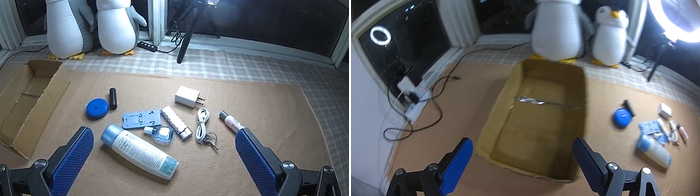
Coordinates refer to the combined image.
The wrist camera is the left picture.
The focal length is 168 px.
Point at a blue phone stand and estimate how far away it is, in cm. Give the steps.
Location: (141, 120)
Opposite edges: (122, 121), (160, 117)
Size in pixels = sqrt((160 - 122)^2 + (121 - 117)^2) = 38 px
True size ≈ 7.8 cm
Depth = focal length * true size / size in pixels = 168 * 7.8 / 38 = 34.5 cm
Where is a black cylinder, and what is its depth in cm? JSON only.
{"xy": [113, 98], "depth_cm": 36.1}
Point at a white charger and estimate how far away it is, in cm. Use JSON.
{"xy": [188, 96], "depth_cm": 35.6}
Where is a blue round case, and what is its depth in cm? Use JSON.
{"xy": [97, 108], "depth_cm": 33.9}
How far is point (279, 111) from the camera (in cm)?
34.4
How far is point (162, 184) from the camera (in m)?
0.24
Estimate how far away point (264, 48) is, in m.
0.55
